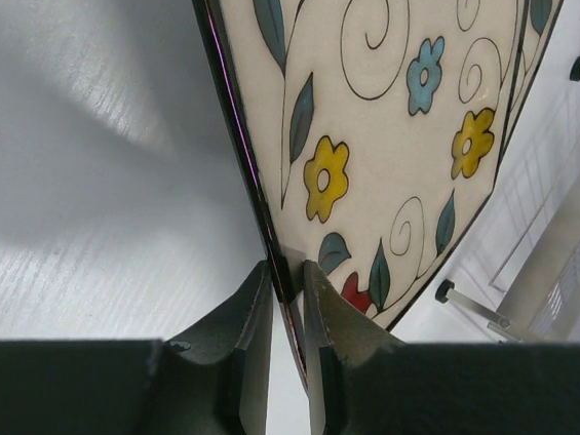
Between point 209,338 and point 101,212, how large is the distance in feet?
0.278

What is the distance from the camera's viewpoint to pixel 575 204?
1.196 feet

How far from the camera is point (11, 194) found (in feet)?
0.398

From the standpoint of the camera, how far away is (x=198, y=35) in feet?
0.458

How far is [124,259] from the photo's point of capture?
154mm

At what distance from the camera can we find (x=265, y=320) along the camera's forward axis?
0.105 meters

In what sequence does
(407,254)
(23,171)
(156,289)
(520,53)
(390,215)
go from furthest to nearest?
1. (520,53)
2. (407,254)
3. (390,215)
4. (156,289)
5. (23,171)

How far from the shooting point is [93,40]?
0.120 m

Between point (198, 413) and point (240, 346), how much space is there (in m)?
0.026

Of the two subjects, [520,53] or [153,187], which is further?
[520,53]

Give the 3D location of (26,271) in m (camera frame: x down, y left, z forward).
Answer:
(0.018, 0.087, 0.132)

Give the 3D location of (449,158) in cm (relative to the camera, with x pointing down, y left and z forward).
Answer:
(-3.5, -9.3, 23.6)

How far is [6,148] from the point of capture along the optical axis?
0.381ft

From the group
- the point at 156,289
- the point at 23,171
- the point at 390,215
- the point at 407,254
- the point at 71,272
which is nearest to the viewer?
the point at 23,171

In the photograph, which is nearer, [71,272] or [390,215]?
[71,272]

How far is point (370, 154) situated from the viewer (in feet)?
0.578

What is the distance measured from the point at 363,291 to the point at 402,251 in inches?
1.53

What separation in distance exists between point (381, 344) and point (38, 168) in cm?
11.3

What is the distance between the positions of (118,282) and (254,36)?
4.11 inches

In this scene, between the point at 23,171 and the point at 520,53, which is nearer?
the point at 23,171

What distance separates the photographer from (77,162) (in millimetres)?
130

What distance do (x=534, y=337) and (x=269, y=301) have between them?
0.313 meters

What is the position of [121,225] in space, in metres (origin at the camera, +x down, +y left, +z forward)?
(0.003, 0.062, 0.148)
